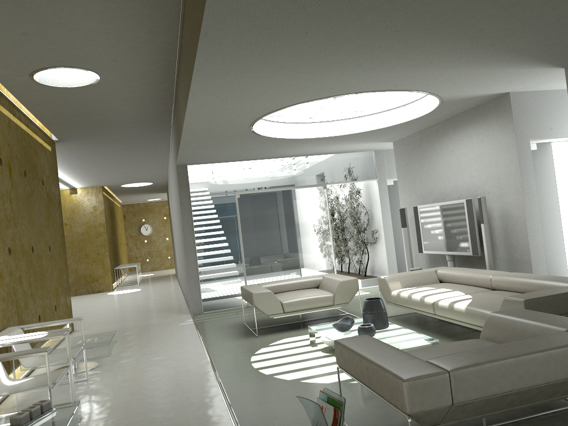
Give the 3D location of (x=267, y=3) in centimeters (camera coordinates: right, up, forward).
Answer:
(-10, 124, 292)

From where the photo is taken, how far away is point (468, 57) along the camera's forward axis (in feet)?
14.6

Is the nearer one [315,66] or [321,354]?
[315,66]

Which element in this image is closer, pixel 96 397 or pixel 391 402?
pixel 391 402

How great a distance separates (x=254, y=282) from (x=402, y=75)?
5335 mm

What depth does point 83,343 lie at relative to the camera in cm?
519

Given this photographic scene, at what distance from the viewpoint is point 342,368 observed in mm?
3232

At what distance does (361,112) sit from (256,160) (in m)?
2.53

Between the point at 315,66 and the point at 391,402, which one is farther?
the point at 315,66

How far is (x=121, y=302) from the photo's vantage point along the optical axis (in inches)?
470

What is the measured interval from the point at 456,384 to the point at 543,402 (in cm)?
72

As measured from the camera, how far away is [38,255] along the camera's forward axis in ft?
22.0

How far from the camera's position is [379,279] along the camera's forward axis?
21.6ft

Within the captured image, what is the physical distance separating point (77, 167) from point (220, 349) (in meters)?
7.43

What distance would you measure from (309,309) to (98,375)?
2.68 metres

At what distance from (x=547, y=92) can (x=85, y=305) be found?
10.8 metres

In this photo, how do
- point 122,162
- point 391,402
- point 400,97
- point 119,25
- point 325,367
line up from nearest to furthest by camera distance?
point 391,402 < point 119,25 < point 325,367 < point 400,97 < point 122,162

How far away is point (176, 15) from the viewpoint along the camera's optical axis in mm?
4274

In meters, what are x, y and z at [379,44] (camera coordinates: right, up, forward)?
(0.74, 1.31, 3.84)

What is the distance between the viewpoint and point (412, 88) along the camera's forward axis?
531 centimetres

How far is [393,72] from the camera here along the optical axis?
4631mm

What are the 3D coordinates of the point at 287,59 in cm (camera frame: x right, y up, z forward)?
(3, 123, 394)

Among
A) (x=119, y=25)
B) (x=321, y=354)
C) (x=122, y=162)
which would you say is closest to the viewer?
(x=119, y=25)
